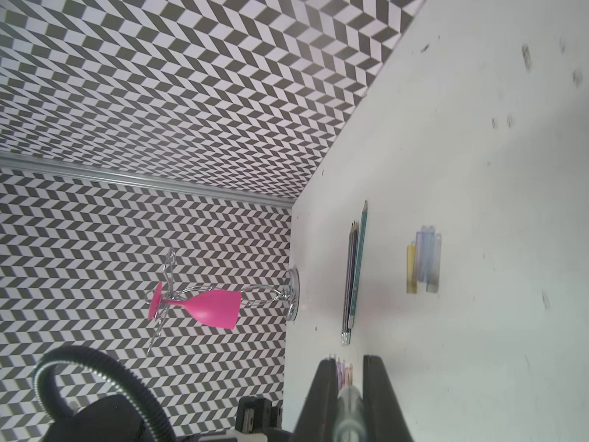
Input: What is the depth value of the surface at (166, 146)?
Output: 67.5 centimetres
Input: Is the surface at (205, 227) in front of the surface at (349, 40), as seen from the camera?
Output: no
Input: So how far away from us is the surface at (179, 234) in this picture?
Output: 82.2 centimetres
